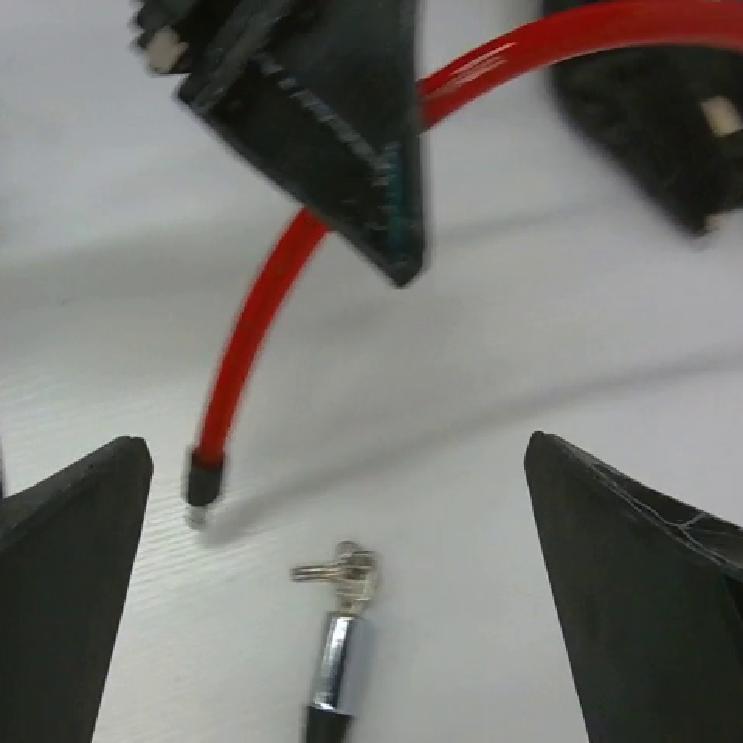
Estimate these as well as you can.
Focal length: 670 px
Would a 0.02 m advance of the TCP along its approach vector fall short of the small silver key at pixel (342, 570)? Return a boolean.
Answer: true
